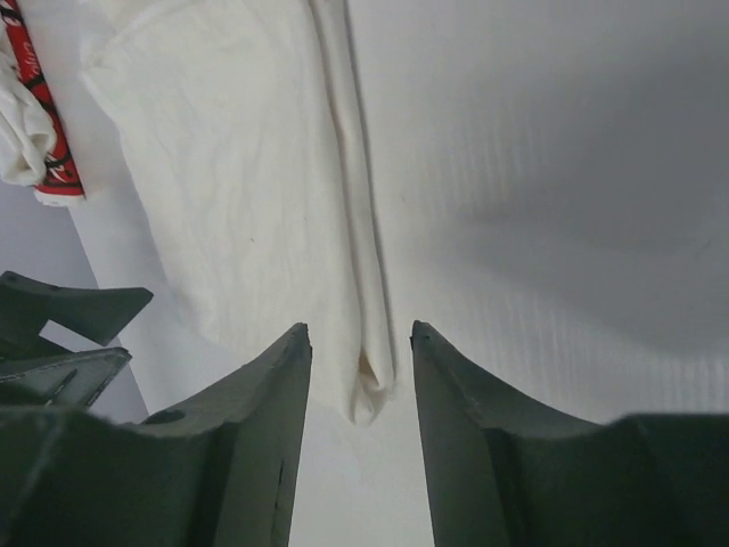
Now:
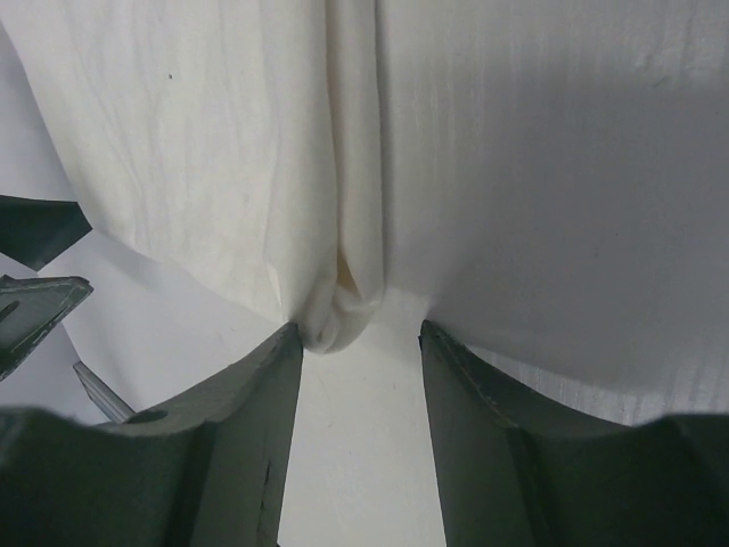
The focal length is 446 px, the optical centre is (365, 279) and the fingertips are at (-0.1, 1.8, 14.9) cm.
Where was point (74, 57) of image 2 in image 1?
[185, 219]
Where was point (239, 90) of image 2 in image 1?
[294, 256]
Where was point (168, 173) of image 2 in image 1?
[246, 296]
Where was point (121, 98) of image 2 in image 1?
[216, 245]
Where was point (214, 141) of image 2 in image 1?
[278, 281]
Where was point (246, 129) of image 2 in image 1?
[298, 278]
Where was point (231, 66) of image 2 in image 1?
[290, 242]
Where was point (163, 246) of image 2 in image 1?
[240, 344]
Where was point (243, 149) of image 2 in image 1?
[295, 289]
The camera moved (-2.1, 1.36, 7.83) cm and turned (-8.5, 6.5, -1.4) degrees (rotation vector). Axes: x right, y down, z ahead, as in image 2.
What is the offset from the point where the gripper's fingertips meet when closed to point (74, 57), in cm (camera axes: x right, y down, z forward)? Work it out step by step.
Same point in image 1: (185, 219)
Lens distortion: small
Without the rotation = (185, 219) rotated by (8.5, -6.5, 1.4) degrees = (118, 139)
Shift in y = 139 - 57 = 82 px
Pixels from centre = 139 - 279 = -140 px
Depth = (focal length * move down - pixels from centre * move ahead) / shift = (446 * 1.36 - (-140) * 7.83) / 82 = (606.56 - (-1096.2)) / 82 = 1702.76 / 82 = 20.8 cm
Right of the camera ~ -13.7 cm
Down from the camera ~ -10.4 cm
From the fingertips = (right, down, depth) - fingertips = (-13.7, -10.4, 20.8) - (-0.1, 1.8, 14.9) = (-13.6, -12.2, 5.9) cm
Would the fingertips close on that exact spot? no
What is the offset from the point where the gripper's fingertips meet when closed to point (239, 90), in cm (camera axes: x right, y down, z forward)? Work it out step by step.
Same point in image 1: (294, 256)
Lens distortion: small
Without the rotation = (294, 256) rotated by (8.5, -6.5, 1.4) degrees = (240, 185)
Shift in y = 185 - 90 = 95 px
Pixels from centre = 185 - 279 = -94 px
Depth = (focal length * move down - pixels from centre * move ahead) / shift = (446 * 1.36 - (-94) * 7.83) / 95 = (606.56 - (-736.02)) / 95 = 1342.58 / 95 = 14.1 cm
Right of the camera = (x - centre x) * depth / focal length = (239 - 365) * 14.1 / 446 = -4.0 cm
Down from the camera = (y - centre y) * depth / focal length = (90 - 279) * 14.1 / 446 = -6.0 cm
From the fingertips = (right, down, depth) - fingertips = (-4.0, -6.0, 14.1) - (-0.1, 1.8, 14.9) = (-3.9, -7.8, -0.8) cm
Would the fingertips close on that exact spot? no
